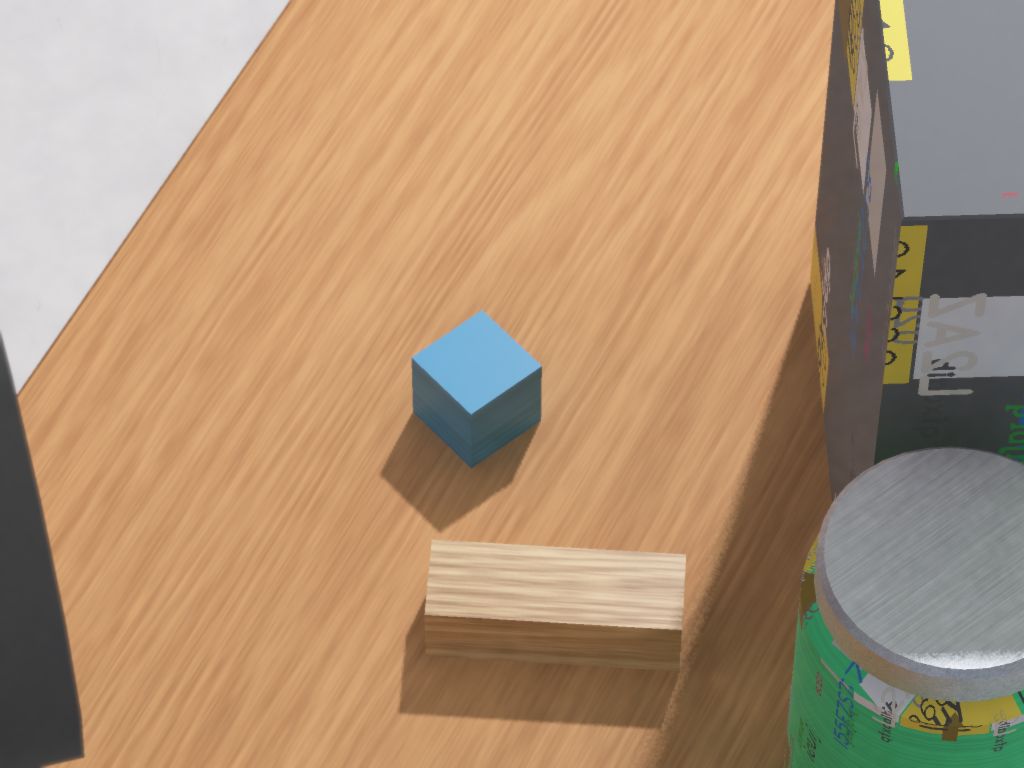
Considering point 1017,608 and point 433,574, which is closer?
point 1017,608

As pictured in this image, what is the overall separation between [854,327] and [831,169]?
0.074 metres

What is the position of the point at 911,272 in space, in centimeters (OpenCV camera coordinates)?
(10.7, -3.0, 121.7)

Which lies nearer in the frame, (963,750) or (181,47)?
(963,750)

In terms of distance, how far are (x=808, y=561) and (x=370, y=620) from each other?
0.617 feet

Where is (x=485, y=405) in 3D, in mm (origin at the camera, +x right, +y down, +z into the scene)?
(-8, 7, 1404)

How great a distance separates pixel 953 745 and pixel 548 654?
18.4 centimetres

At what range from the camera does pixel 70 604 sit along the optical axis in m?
1.394

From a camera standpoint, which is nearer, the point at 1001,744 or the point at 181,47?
the point at 1001,744

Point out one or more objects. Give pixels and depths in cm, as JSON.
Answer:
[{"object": "cube", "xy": [476, 388], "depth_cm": 140.8}]

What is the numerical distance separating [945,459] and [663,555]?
15.1 centimetres

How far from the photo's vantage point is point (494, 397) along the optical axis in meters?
1.406

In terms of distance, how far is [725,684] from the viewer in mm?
1377

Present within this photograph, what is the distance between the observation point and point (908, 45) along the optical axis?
4.048 ft

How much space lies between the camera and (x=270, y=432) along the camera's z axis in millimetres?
1433

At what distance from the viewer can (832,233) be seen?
1389mm

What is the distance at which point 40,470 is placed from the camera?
4.673 feet

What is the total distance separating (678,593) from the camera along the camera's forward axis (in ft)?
4.494
